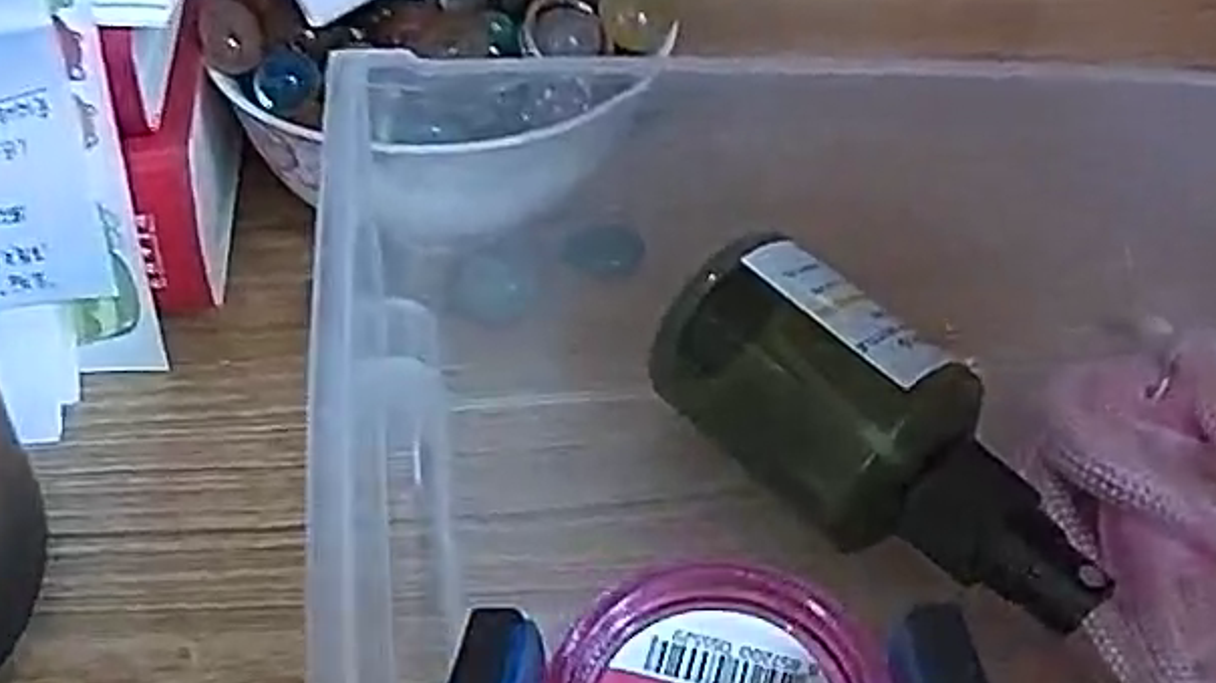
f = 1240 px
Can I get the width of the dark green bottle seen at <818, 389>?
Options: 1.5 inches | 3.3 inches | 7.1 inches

1.5 inches

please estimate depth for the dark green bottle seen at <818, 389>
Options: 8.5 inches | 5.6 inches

8.5 inches

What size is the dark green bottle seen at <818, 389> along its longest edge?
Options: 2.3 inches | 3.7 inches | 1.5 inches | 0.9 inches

3.7 inches

